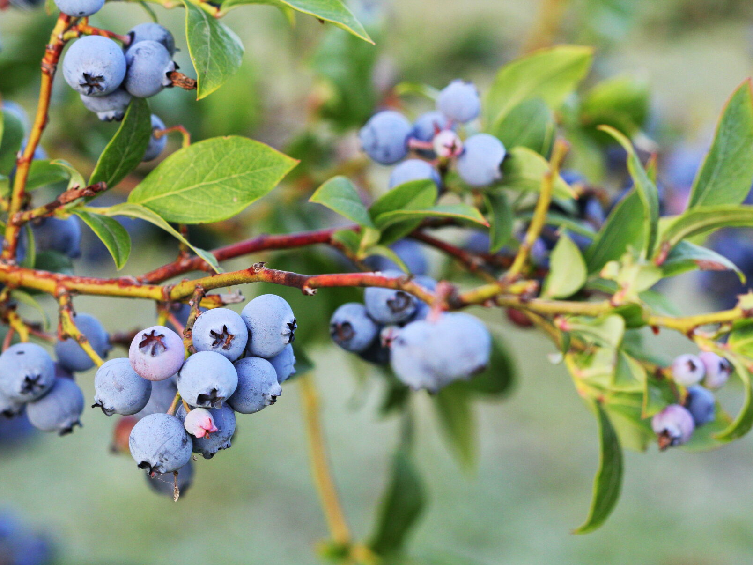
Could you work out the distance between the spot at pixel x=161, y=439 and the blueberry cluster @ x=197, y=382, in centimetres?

Roughly 1.6 cm.

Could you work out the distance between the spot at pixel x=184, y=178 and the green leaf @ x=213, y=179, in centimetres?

Roughly 0.8 cm.

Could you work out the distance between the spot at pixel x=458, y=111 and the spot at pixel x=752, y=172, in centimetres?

Roughly 8.2 cm.

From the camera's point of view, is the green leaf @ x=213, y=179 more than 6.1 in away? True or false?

True

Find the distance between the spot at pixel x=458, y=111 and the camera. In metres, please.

0.319 m, roughly.

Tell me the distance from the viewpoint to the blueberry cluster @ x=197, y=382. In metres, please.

Its depth is about 0.230 m.

